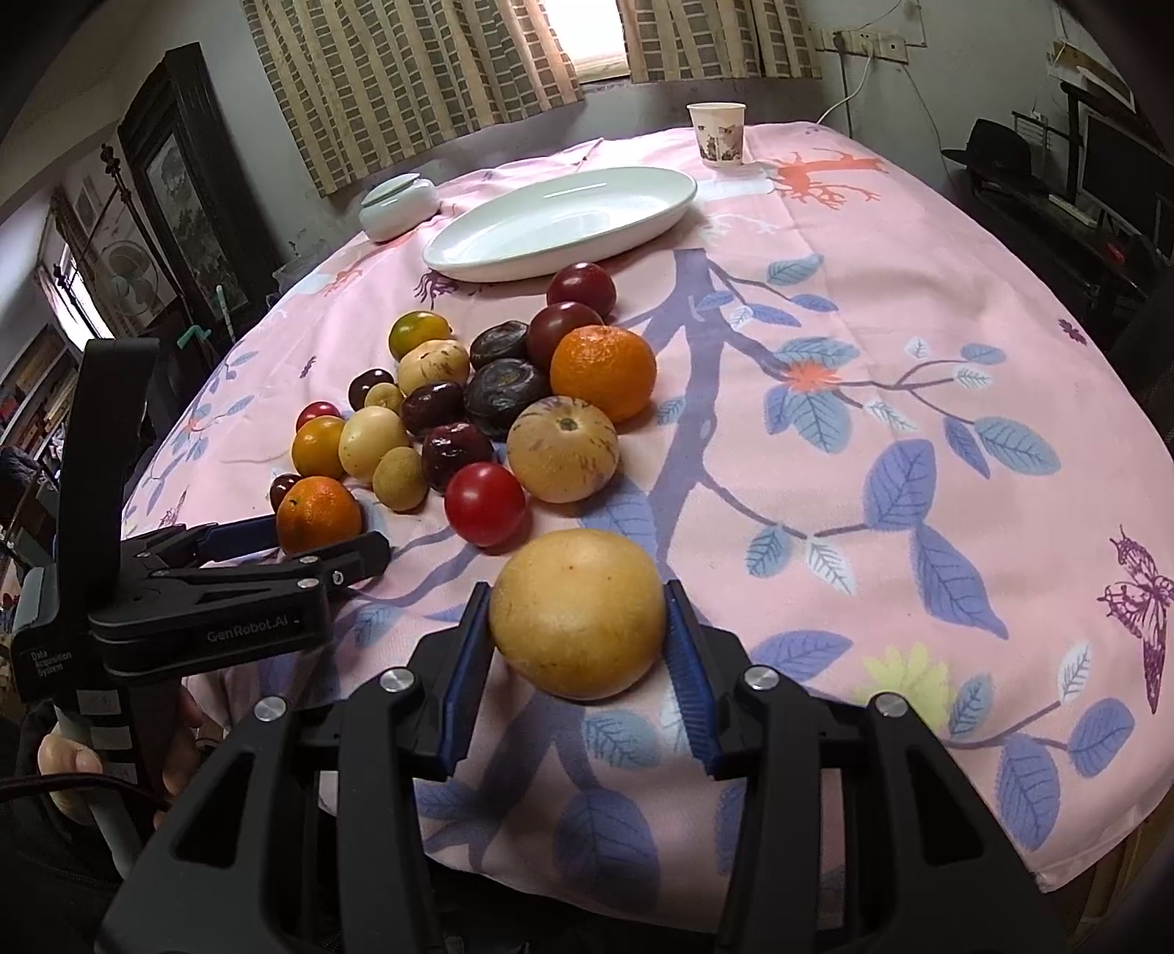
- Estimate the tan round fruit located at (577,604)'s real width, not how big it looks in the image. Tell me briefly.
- That'd be about 42 millimetres.
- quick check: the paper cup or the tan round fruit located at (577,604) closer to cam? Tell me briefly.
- The tan round fruit sits closer.
